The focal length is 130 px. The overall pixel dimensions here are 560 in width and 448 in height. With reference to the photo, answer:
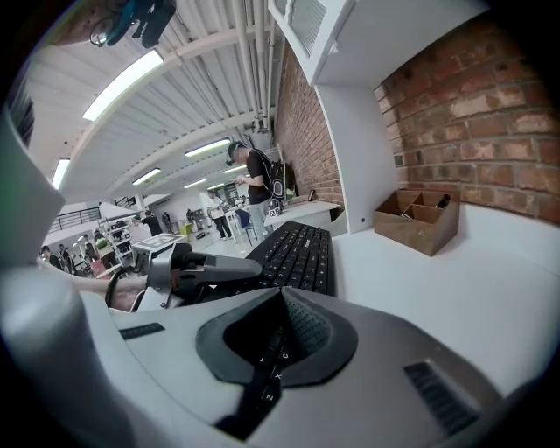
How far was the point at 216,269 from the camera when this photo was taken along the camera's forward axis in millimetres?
147

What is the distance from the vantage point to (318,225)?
0.97 metres

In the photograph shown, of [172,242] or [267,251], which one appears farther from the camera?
[267,251]

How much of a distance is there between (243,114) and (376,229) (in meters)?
3.43

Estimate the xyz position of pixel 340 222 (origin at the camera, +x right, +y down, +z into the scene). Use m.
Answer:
(0.379, -0.001, 0.802)

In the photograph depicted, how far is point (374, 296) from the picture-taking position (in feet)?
0.57

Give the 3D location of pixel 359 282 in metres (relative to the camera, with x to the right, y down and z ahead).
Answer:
(0.145, 0.111, 0.215)

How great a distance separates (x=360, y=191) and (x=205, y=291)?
453 millimetres

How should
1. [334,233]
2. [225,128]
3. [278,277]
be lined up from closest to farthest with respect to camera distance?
[278,277]
[334,233]
[225,128]

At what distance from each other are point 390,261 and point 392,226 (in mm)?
101

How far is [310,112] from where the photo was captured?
37.81 inches

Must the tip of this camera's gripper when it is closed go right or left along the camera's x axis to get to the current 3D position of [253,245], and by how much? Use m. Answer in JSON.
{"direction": "left", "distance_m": 0.583}

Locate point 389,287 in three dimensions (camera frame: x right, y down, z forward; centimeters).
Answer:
(18.5, 11.0, 17.5)

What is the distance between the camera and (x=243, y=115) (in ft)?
8.01

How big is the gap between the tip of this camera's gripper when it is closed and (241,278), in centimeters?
7.1

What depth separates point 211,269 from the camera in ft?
0.47

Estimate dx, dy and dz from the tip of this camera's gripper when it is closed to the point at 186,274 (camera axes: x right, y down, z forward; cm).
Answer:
(-10.8, 0.9, 2.8)

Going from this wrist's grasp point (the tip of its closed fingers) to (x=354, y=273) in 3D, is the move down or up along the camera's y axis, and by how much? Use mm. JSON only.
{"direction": "down", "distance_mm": 50}

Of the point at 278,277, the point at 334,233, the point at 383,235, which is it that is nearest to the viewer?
the point at 278,277

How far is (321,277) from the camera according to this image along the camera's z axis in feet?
0.68

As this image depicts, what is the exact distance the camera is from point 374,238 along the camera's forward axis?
13.02 inches

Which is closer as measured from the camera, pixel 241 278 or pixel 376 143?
pixel 241 278

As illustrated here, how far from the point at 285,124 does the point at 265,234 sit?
5.893 ft

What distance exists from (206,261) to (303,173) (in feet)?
6.00

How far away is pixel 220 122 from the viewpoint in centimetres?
244.8

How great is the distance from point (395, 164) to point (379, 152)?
0.15 meters

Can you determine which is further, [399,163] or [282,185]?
[282,185]
